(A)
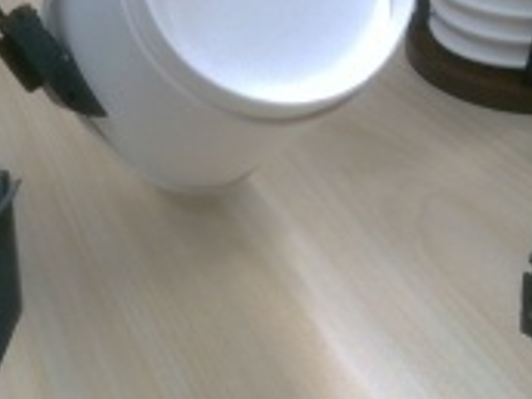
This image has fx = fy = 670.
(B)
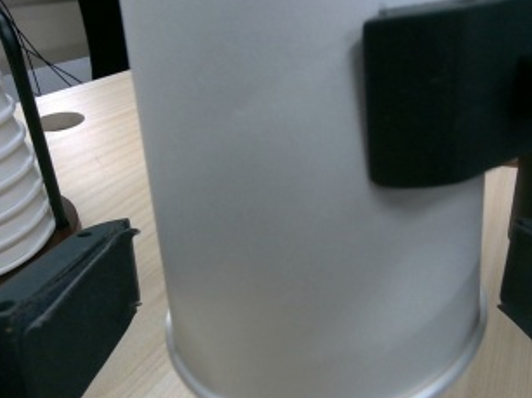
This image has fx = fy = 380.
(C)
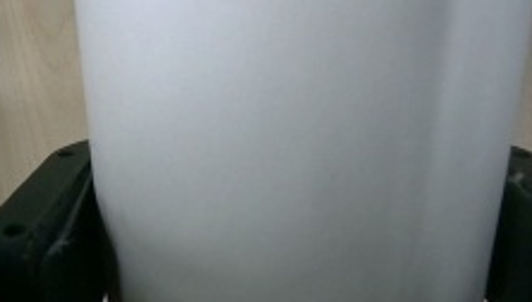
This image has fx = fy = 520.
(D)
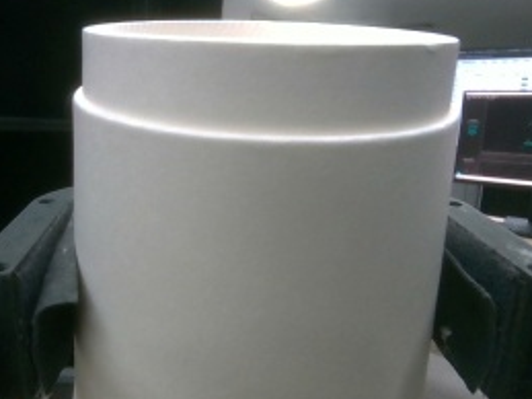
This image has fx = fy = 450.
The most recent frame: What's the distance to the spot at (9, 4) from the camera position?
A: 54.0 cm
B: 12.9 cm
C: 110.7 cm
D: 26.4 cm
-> C
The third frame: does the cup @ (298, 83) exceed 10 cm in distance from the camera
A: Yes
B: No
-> B
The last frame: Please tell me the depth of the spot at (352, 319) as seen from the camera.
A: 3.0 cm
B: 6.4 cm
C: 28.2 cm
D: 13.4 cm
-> B
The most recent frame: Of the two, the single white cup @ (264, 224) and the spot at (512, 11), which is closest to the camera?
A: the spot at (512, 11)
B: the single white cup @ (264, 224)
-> B
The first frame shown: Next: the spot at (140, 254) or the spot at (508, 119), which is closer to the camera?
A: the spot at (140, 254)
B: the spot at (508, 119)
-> A
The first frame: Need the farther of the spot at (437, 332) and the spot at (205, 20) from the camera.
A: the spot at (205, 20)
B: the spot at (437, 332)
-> B
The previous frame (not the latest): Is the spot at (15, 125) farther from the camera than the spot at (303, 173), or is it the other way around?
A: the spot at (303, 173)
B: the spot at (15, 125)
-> B
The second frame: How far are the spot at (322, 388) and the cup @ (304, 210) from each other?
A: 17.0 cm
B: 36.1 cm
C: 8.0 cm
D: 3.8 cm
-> D
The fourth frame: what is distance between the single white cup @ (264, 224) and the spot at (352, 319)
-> 1.9 cm
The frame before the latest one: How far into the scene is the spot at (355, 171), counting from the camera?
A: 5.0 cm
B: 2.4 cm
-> A
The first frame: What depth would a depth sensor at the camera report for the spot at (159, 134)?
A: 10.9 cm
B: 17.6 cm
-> B
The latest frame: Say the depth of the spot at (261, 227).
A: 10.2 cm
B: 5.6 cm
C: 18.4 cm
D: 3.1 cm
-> B
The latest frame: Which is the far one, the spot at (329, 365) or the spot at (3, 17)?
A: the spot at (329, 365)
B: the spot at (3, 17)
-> B
